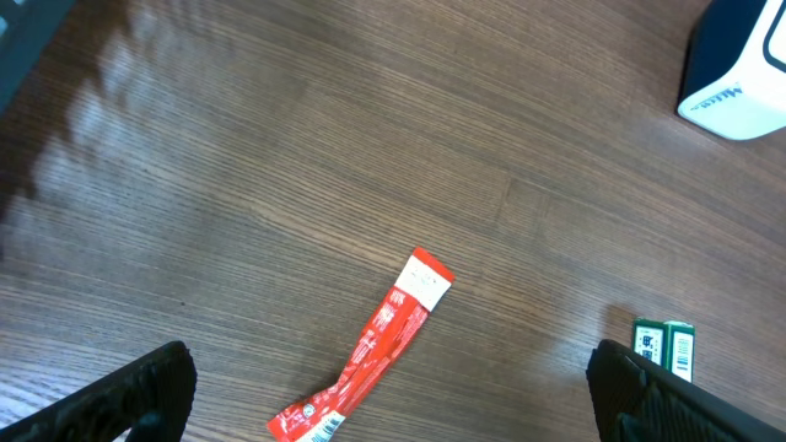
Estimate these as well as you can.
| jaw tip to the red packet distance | 17.4 cm |
